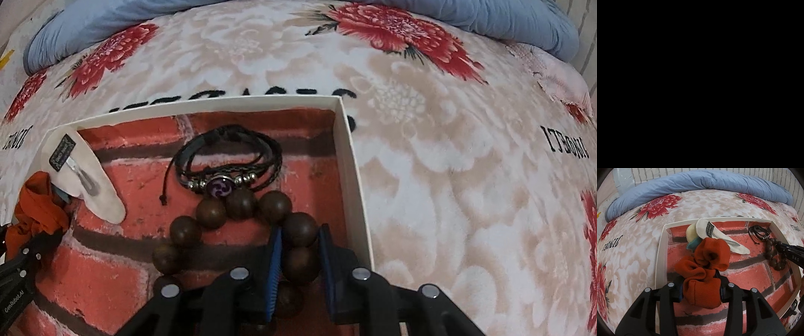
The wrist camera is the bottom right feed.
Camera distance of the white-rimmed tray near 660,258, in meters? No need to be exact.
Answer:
0.12
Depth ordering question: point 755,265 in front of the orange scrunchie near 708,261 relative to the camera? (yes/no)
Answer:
no
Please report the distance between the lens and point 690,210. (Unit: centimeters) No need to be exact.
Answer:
25
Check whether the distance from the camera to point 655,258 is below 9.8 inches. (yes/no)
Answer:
yes
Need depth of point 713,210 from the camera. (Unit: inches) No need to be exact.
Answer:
9
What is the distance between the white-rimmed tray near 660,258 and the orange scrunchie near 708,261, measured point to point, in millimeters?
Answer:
78
